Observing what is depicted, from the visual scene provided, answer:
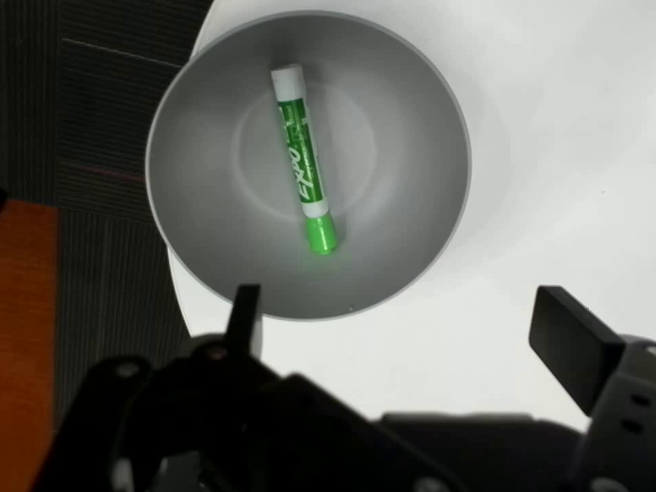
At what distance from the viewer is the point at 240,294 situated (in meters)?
0.145

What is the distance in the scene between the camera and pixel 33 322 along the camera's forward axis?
1.201m

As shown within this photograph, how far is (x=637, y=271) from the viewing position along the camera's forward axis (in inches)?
15.01

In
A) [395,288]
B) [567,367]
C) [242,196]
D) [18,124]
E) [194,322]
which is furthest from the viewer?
[18,124]

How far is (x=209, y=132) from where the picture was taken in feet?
0.971

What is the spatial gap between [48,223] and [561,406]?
3.501 ft

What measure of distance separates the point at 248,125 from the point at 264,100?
0.019 meters

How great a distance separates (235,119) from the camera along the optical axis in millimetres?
304

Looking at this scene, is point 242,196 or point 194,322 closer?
point 242,196

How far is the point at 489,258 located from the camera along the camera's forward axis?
36.8 centimetres

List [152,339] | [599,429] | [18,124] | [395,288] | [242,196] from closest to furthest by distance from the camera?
1. [599,429]
2. [395,288]
3. [242,196]
4. [18,124]
5. [152,339]

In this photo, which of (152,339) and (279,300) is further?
(152,339)

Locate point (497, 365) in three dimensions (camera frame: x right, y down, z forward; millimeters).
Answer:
(134, 95, 408)

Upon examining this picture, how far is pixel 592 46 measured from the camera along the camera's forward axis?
0.311 meters

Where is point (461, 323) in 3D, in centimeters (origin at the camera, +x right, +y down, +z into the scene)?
(10.1, 5.9, 38.8)

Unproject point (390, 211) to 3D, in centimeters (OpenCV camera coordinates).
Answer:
(4.0, -2.2, 32.6)

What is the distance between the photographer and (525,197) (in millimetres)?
350

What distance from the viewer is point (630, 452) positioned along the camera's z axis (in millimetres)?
79

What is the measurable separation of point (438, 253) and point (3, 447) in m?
1.566

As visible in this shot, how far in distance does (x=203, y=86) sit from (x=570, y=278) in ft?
0.957

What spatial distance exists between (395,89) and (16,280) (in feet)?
3.835

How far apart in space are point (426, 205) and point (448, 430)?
0.729 ft

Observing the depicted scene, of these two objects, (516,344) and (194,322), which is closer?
(194,322)
